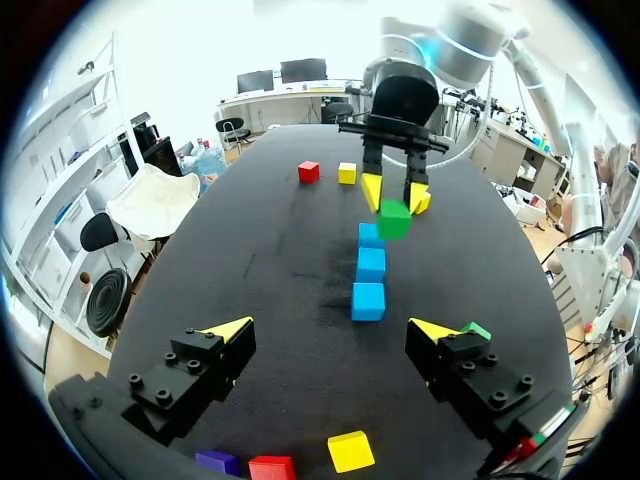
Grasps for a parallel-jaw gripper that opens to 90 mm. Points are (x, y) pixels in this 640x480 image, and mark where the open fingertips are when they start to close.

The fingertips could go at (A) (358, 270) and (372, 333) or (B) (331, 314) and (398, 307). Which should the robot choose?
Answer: B

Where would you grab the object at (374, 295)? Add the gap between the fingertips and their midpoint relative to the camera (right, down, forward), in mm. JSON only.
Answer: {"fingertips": [[340, 306], [389, 306]], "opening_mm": 53, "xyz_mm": [38, 66, 215]}

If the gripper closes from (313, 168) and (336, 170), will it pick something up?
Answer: No

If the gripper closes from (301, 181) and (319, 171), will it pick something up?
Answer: Yes

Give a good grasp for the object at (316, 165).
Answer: [[292, 173], [327, 179]]

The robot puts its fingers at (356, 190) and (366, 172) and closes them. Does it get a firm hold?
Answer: No

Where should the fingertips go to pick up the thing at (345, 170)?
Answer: [[334, 176], [360, 178]]

